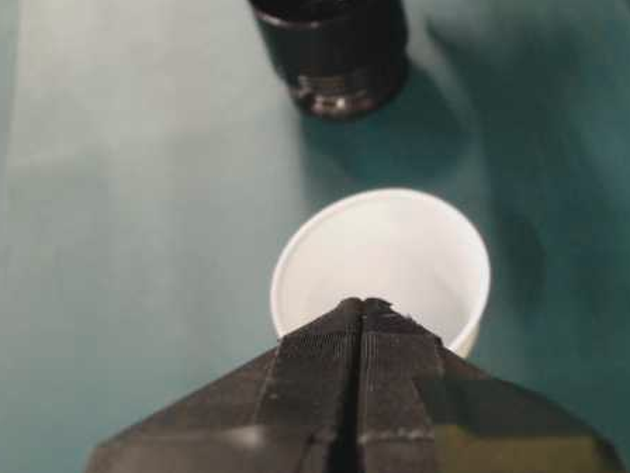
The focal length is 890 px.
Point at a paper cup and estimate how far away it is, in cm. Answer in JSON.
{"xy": [404, 254], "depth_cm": 34.8}
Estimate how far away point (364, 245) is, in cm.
34.5
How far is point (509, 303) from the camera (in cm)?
38.0
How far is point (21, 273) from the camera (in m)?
0.433
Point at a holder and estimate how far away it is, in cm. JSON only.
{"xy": [329, 30], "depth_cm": 38.1}
